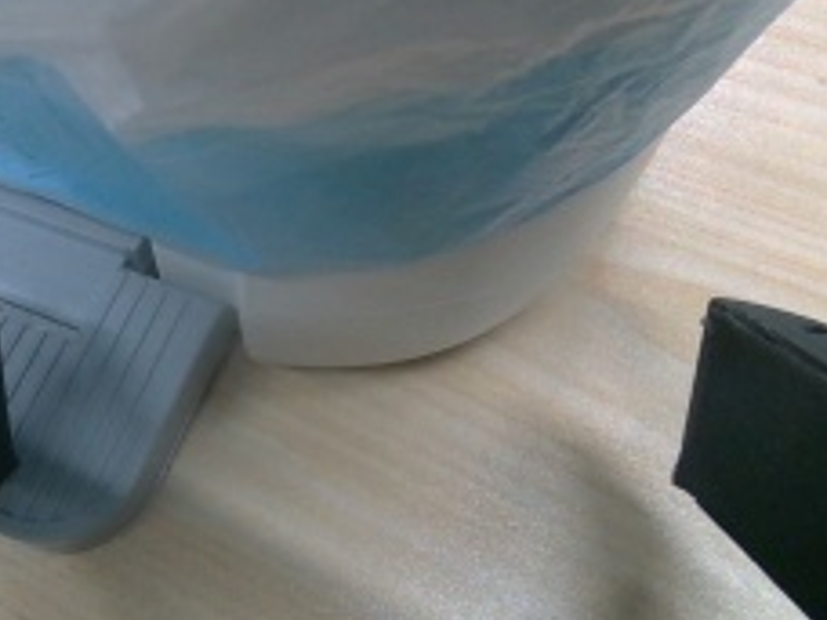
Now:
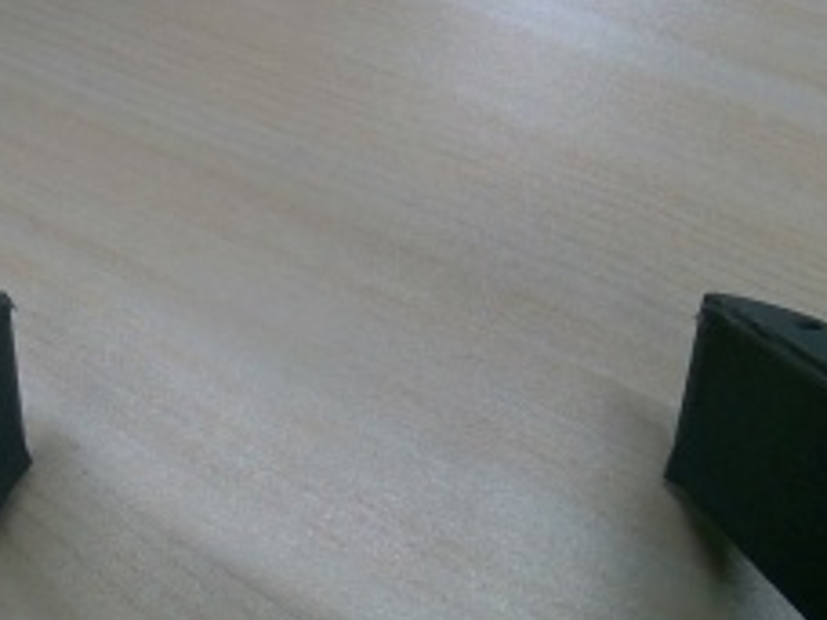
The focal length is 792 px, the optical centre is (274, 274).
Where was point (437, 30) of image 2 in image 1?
out of view
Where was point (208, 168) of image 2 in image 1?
out of view
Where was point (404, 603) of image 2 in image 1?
out of view
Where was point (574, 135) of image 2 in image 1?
out of view
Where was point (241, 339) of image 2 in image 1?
out of view
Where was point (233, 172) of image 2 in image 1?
out of view
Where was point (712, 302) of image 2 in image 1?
on the gripper
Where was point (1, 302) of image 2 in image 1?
on the gripper
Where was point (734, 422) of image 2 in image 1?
on the gripper
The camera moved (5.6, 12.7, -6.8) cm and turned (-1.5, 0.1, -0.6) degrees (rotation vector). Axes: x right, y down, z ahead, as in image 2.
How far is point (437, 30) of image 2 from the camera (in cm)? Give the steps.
Match in image 1: out of view, so can't triangulate
Depth by eye ≈ 14.9 cm
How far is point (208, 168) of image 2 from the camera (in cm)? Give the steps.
Match in image 1: out of view, so can't triangulate
Depth by eye ≈ 13.1 cm
